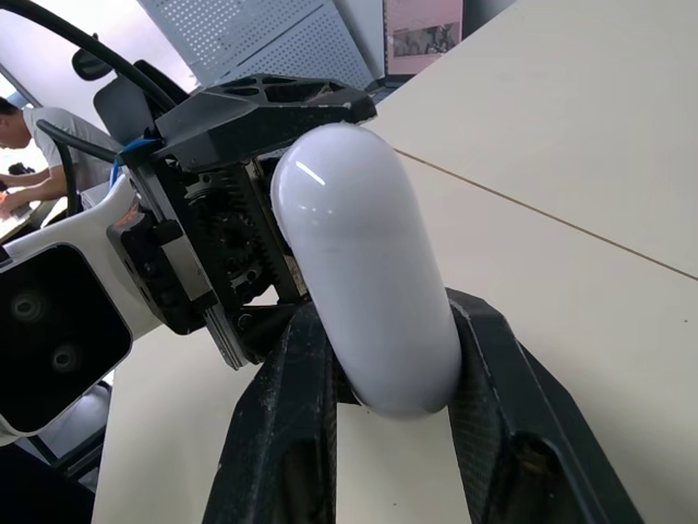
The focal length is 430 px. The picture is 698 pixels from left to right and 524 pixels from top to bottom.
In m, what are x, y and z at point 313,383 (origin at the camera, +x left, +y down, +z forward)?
(0.005, 0.017, 0.062)

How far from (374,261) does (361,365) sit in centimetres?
1.7

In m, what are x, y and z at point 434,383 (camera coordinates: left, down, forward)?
(-0.013, 0.019, 0.068)

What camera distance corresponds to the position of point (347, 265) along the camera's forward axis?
0.208 feet

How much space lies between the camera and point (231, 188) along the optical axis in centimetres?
14.0

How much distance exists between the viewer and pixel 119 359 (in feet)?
0.453

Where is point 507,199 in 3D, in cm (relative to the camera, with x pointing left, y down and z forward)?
(-12.3, -5.1, 33.1)

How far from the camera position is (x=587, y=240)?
260mm

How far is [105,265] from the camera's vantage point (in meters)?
0.137

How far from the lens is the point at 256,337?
0.139 metres

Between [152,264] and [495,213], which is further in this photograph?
[495,213]

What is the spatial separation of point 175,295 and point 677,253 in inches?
9.75

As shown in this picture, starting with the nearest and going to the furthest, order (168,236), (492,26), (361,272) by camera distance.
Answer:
1. (361,272)
2. (168,236)
3. (492,26)

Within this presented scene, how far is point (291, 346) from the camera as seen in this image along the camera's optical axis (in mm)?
70

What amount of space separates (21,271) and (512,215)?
11.37 inches

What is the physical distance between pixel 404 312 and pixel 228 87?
0.083m

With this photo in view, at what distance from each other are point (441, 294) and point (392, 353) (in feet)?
0.041

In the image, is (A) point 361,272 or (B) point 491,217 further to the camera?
(B) point 491,217

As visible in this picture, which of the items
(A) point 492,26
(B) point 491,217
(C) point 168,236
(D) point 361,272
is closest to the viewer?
(D) point 361,272

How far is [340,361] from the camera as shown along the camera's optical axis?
70 mm

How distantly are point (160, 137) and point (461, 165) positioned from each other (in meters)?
0.320

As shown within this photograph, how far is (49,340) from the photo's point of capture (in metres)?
0.126

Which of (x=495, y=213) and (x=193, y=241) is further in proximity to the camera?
(x=495, y=213)
